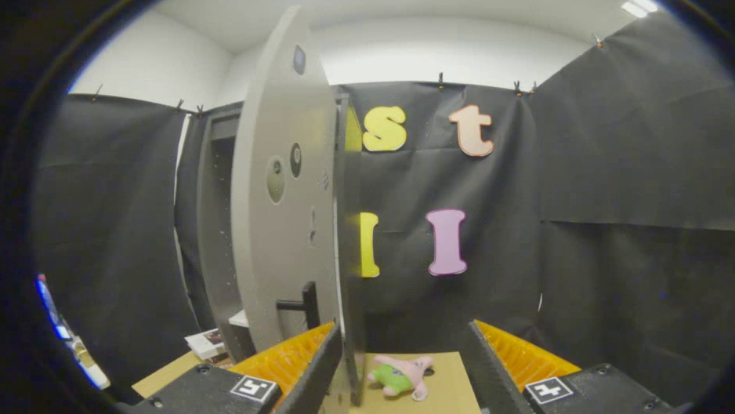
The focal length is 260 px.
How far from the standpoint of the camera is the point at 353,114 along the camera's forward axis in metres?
0.65

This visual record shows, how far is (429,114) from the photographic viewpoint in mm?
1141

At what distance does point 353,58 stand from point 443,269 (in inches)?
58.65

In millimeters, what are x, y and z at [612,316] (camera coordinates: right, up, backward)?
(868, -424, -512)

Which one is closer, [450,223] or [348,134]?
[348,134]

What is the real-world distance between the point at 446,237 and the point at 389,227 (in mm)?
257

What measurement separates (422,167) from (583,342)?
1.14m

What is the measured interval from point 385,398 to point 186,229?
129.5 centimetres

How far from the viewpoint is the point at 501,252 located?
1.02m

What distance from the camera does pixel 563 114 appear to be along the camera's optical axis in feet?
2.58

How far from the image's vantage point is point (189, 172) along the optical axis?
1.18 metres

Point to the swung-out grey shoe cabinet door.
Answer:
(284, 200)

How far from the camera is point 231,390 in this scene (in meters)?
0.06

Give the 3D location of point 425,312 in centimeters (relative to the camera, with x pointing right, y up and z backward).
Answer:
(26.0, -55.4, -106.6)

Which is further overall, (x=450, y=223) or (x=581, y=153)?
(x=450, y=223)

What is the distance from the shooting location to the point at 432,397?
0.59 metres

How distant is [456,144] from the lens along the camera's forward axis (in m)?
1.10
